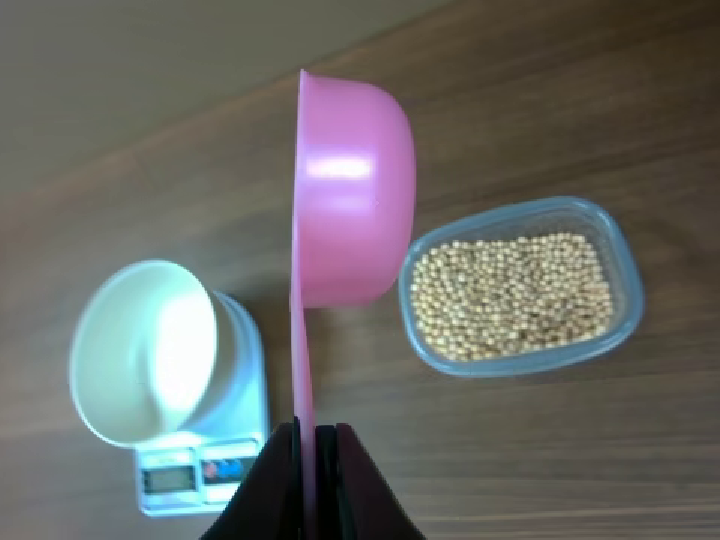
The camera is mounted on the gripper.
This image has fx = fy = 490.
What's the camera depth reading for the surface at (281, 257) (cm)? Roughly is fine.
52 cm
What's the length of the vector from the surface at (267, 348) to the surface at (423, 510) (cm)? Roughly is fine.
21 cm
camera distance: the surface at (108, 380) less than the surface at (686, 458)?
no
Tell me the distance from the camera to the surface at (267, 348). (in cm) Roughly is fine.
49 cm
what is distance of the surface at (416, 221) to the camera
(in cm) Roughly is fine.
48 cm
